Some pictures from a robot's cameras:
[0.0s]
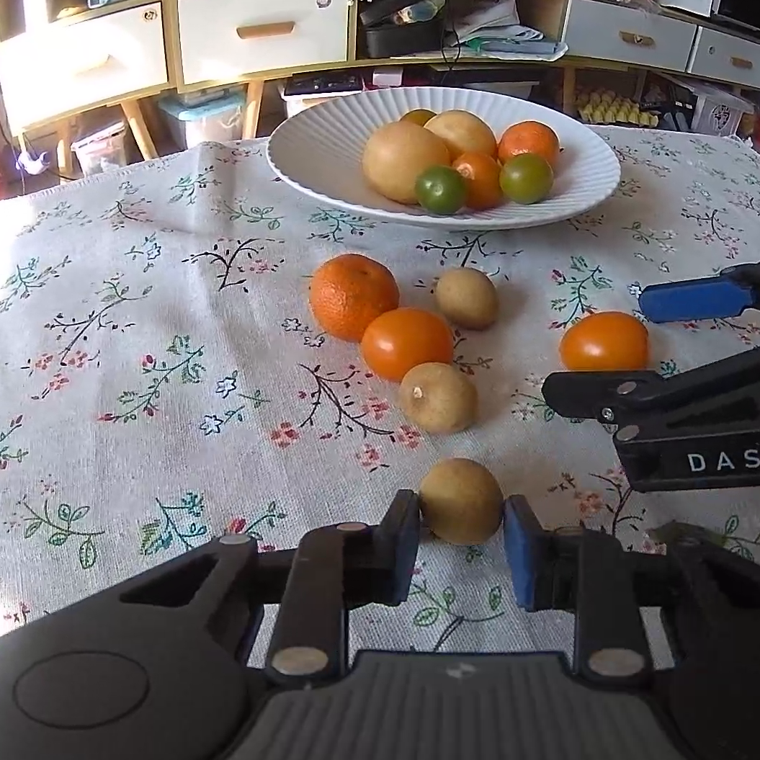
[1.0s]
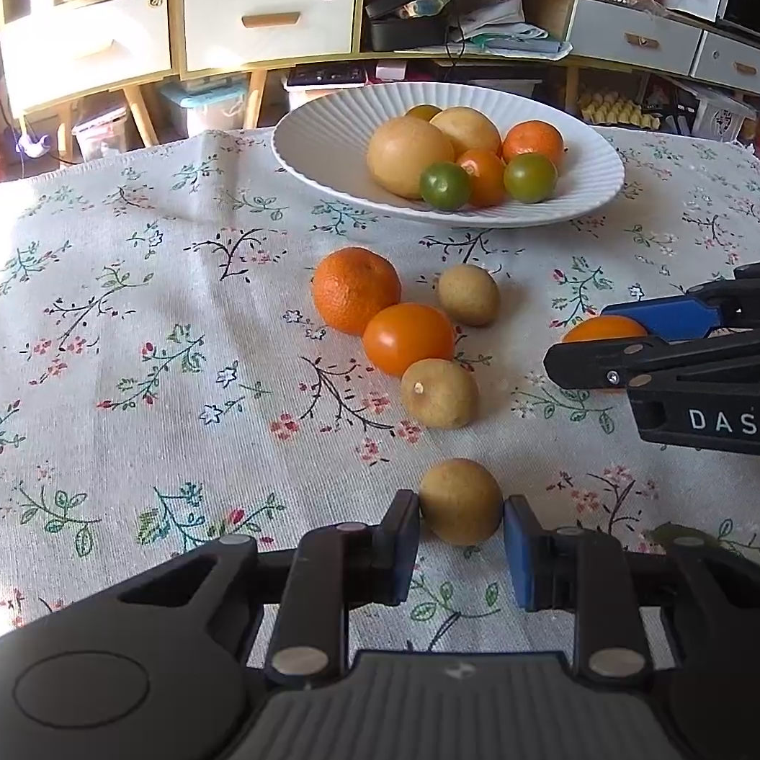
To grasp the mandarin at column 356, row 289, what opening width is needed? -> 1.4 inches
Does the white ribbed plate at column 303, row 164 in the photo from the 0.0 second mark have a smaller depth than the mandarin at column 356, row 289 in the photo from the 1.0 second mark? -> no
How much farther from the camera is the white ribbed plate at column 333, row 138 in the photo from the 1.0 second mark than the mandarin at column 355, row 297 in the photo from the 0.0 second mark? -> 4.0 inches
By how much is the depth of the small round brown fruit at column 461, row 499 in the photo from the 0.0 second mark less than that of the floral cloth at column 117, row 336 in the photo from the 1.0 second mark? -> 2.1 inches
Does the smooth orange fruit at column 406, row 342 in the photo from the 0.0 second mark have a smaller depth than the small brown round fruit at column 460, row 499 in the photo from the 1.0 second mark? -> no
